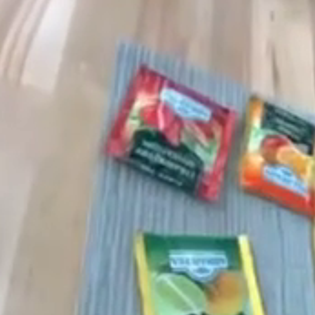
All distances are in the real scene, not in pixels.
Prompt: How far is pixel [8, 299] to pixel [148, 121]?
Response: The 3D distance between pixel [8, 299] and pixel [148, 121] comes to 13.2 centimeters.

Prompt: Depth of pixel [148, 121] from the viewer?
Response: The camera depth at pixel [148, 121] is 36.4 centimeters.

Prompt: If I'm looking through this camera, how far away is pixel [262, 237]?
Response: In this image, the depth of pixel [262, 237] is roughly 34.8 centimeters.

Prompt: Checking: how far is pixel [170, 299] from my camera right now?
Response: The image puts pixel [170, 299] at a depth of 30.1 centimeters.

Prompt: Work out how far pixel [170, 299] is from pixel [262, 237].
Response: Going straight from pixel [170, 299] to pixel [262, 237] covers 7.7 centimeters.

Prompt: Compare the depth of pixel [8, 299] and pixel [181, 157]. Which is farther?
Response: Of pixel [8, 299] and pixel [181, 157], the one with the larger depth is pixel [181, 157].

